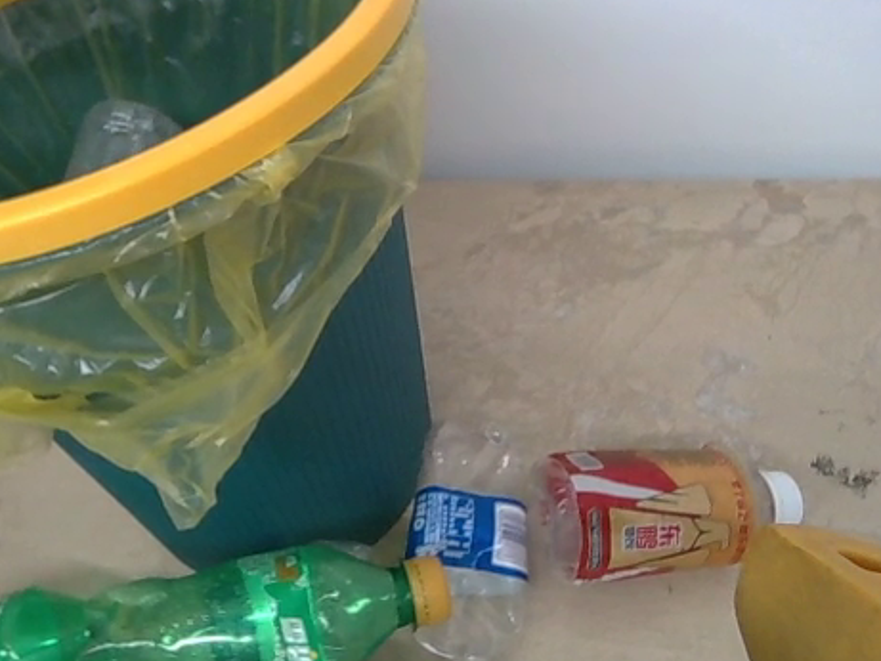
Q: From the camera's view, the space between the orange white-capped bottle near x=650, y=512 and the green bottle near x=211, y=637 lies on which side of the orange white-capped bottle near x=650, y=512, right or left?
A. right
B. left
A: B.
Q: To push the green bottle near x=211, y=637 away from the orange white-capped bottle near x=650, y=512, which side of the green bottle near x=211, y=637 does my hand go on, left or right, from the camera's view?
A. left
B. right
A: B.
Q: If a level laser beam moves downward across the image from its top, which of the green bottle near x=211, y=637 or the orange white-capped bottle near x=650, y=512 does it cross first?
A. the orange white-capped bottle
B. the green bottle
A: A.
